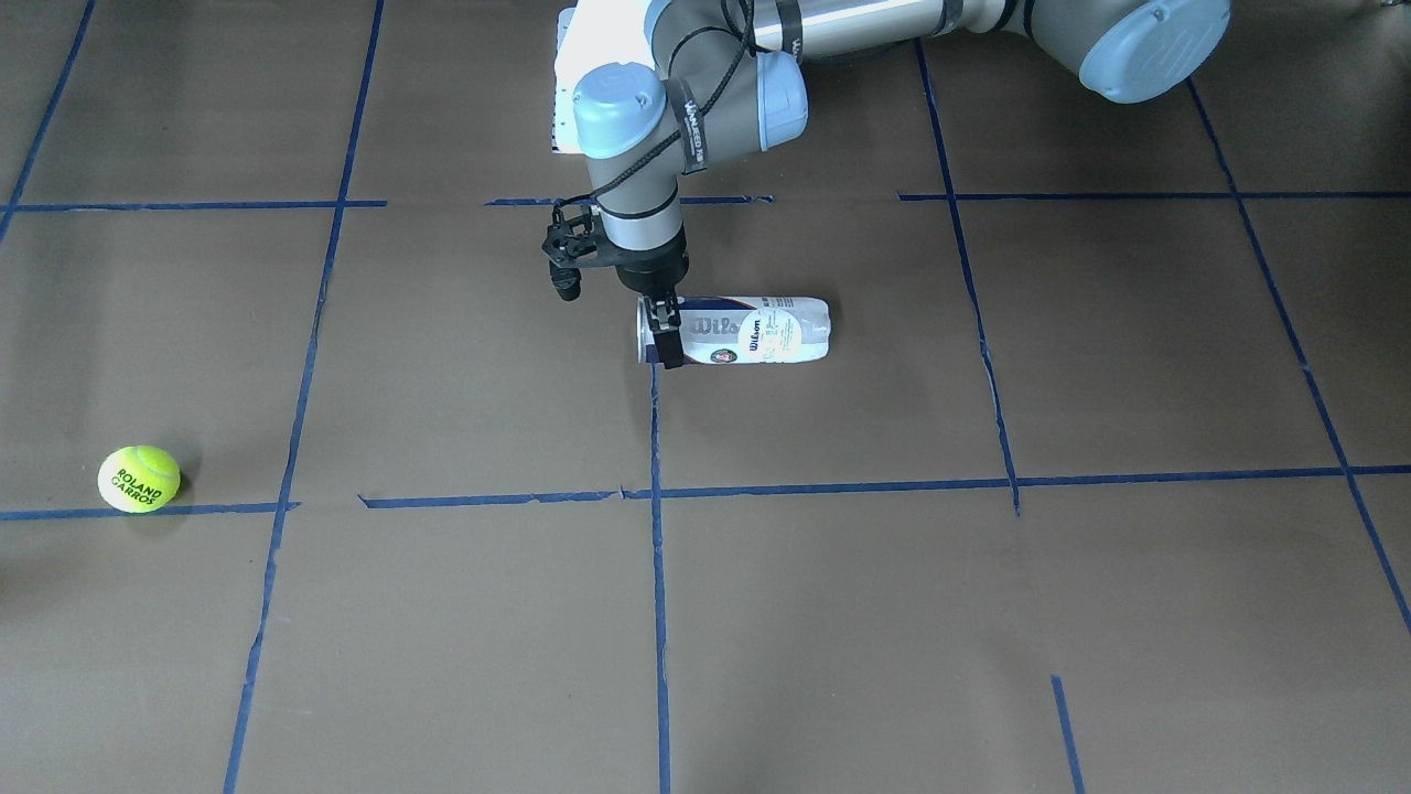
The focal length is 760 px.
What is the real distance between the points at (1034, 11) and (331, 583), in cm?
91.3
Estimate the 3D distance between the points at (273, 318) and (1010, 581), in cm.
89.3
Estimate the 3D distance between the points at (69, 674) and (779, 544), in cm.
70.6
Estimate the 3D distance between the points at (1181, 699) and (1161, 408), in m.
0.33
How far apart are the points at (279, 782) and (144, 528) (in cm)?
30.4
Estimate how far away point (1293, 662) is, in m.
0.79
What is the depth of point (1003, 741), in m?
0.75
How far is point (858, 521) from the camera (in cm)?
83.2
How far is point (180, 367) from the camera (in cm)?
87.0
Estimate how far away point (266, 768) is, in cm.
70.9
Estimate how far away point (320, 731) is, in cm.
72.5
